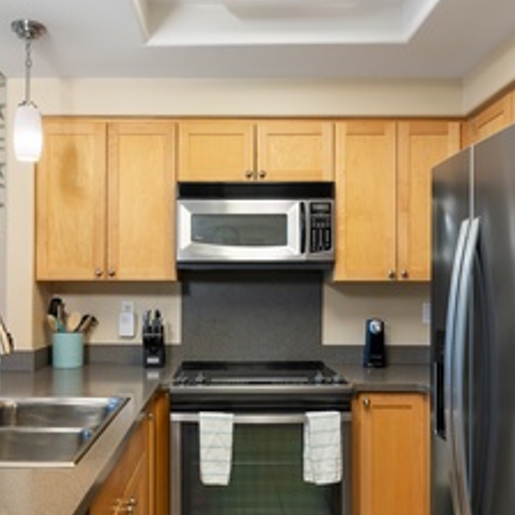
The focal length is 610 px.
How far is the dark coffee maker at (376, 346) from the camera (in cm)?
311.9
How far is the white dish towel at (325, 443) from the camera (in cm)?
252.3
